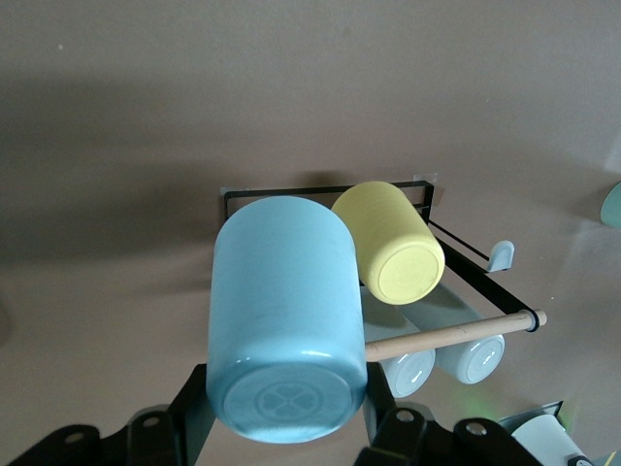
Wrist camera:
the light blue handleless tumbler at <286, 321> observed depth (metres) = 0.122
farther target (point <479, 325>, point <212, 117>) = point <212, 117>
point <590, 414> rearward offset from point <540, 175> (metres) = 0.378
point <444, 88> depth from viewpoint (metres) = 0.391
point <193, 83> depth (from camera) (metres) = 0.313
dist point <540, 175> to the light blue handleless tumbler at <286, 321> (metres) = 0.490
